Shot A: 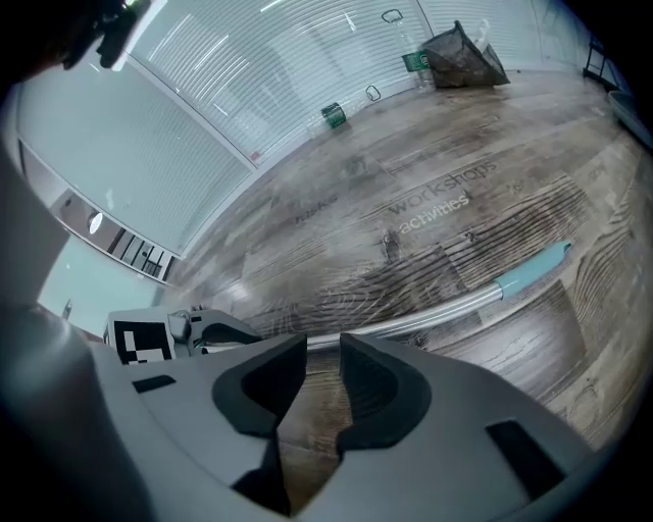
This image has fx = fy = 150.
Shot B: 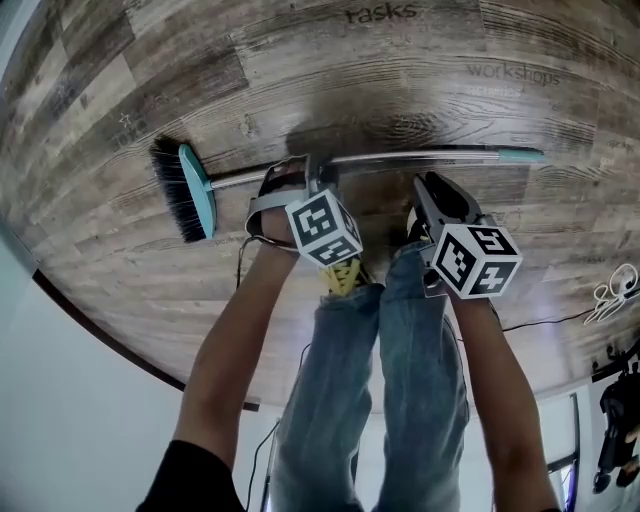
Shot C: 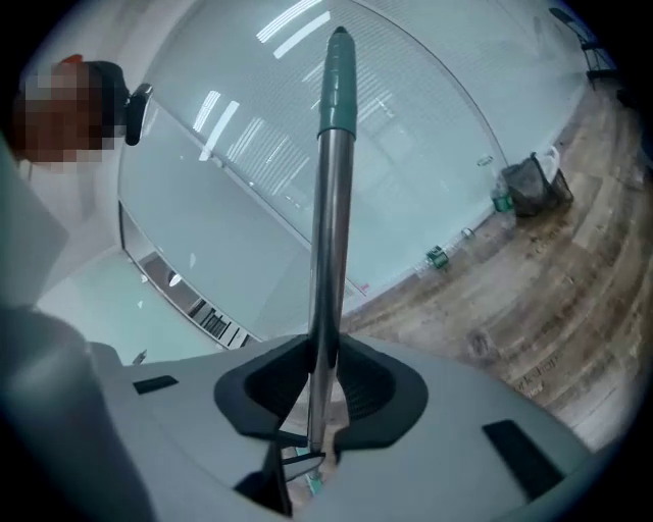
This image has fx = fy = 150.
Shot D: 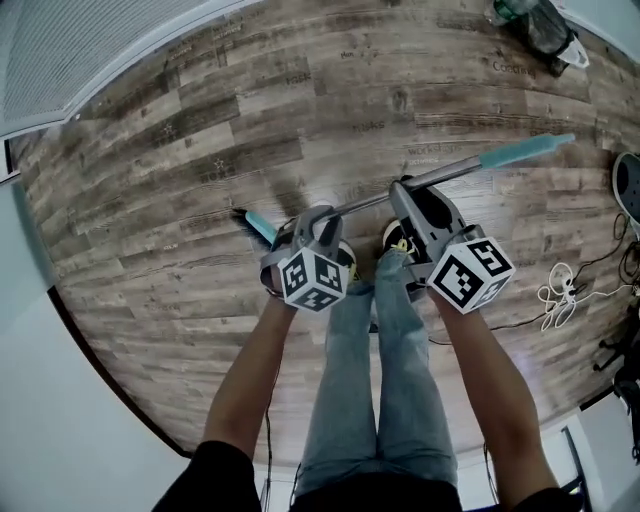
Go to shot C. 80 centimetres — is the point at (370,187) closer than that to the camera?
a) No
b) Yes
b
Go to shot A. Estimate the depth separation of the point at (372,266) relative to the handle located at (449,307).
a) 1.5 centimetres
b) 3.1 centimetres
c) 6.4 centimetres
c
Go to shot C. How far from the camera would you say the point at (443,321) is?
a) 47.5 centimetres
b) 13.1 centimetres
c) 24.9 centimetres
a
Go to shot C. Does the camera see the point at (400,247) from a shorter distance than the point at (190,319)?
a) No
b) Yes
b
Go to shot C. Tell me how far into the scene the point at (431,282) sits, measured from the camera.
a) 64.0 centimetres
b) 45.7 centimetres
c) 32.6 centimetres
a
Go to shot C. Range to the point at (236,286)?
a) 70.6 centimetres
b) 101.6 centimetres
b
